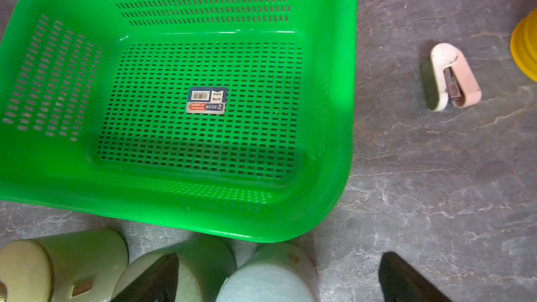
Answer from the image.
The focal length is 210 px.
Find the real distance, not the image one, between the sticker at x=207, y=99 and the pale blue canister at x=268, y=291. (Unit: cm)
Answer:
Roughly 22.4 cm.
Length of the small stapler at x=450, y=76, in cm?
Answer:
Roughly 6.6 cm.
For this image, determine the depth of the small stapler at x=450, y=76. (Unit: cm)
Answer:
Roughly 22.7 cm.
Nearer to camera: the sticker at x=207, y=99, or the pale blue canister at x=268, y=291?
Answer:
The pale blue canister.
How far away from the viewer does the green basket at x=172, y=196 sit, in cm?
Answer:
Roughly 19.4 cm.
